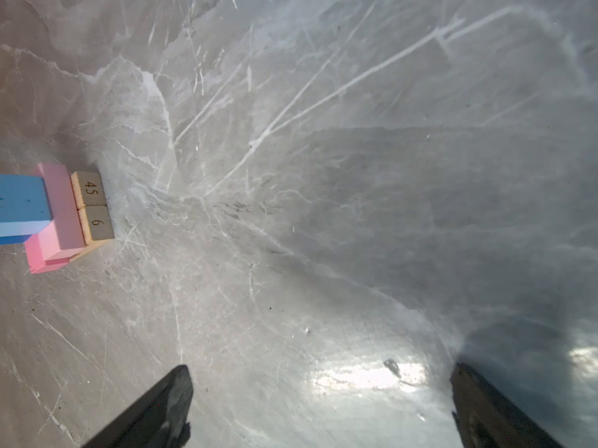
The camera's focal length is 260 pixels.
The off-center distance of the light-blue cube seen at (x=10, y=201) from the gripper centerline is 19.0 cm to the left.
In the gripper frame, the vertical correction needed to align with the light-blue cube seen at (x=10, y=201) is 2.8 cm up.
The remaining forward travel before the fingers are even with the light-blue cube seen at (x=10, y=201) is 9.3 cm.
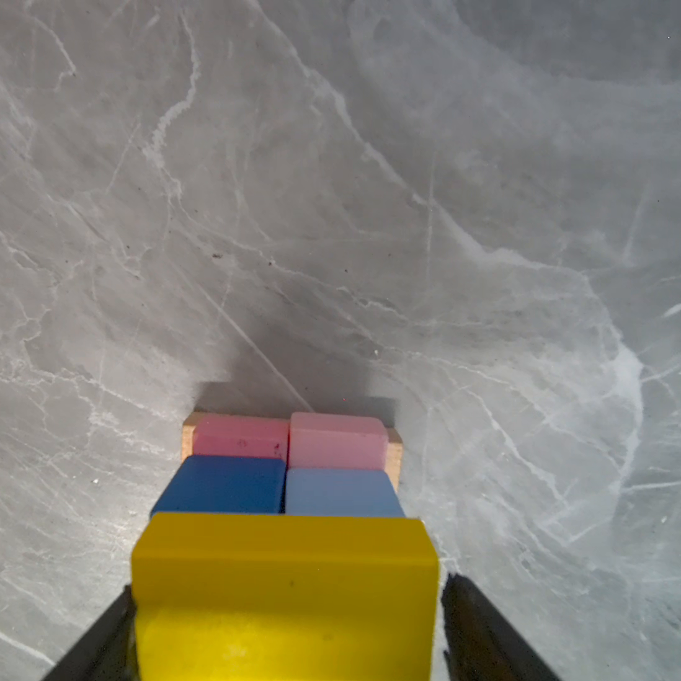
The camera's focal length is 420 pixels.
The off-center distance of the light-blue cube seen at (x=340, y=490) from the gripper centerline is 1.2 cm to the right.
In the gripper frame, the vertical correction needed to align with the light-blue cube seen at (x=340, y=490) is 0.8 cm up.
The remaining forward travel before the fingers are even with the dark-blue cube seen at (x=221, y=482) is 2.4 cm.
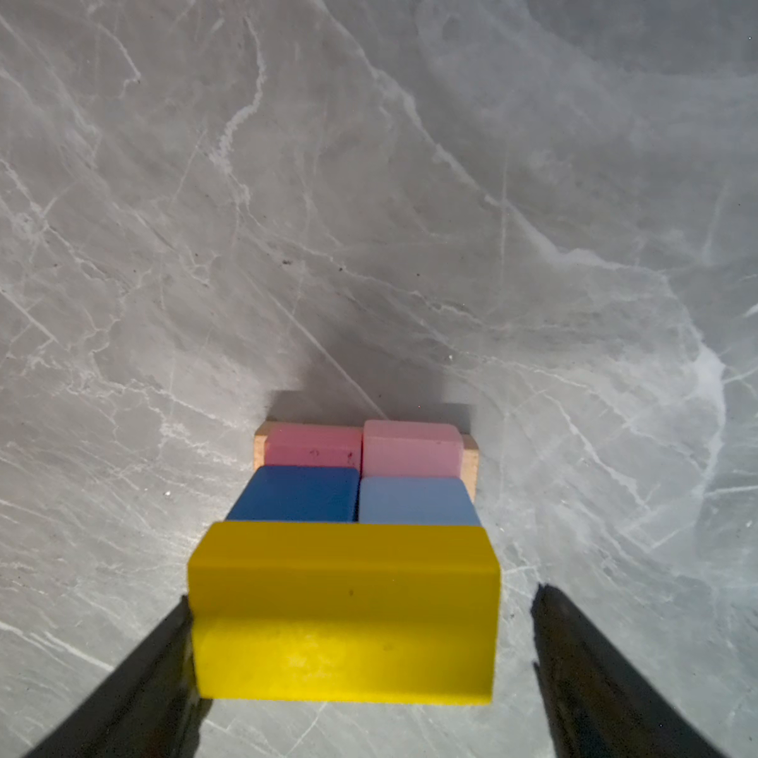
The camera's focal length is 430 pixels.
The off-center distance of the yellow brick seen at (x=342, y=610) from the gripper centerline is 0.5 cm to the left.
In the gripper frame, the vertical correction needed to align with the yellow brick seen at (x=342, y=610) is 1.1 cm up.
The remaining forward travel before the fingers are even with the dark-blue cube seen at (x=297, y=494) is 2.3 cm.
